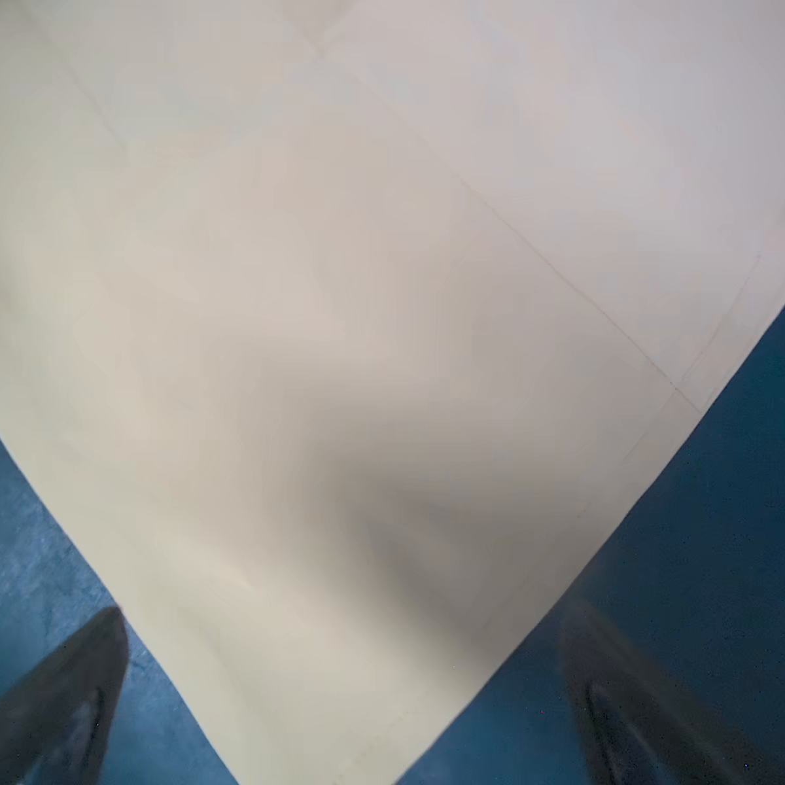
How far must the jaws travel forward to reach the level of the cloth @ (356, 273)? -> About 5.3 inches
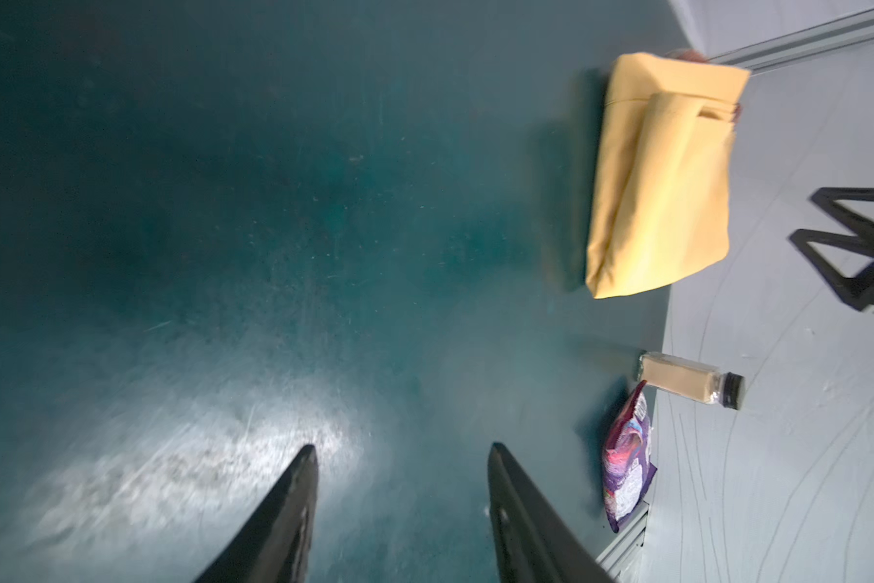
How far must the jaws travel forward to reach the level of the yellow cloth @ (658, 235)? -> About 9.8 inches
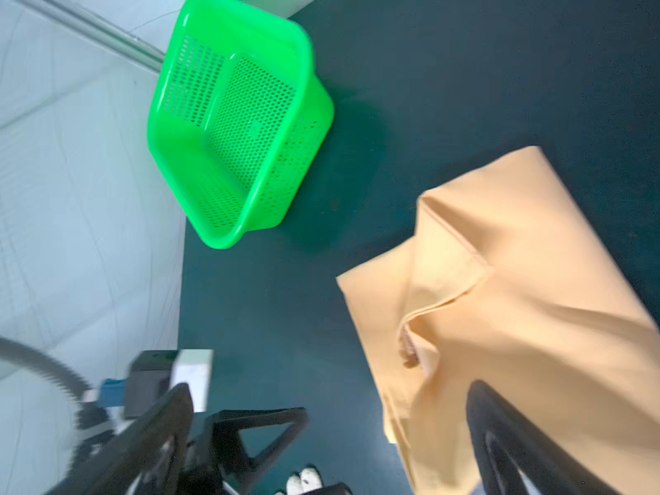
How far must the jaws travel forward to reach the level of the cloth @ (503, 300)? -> About 4.7 inches
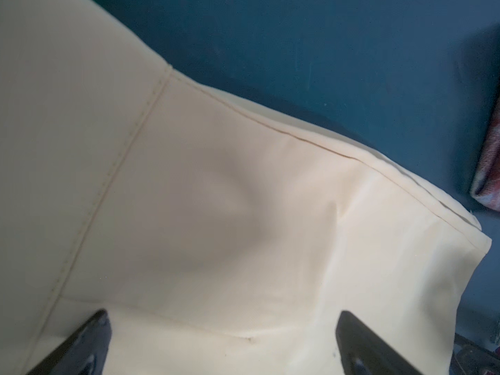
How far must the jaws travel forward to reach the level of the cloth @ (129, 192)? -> About 1.2 inches
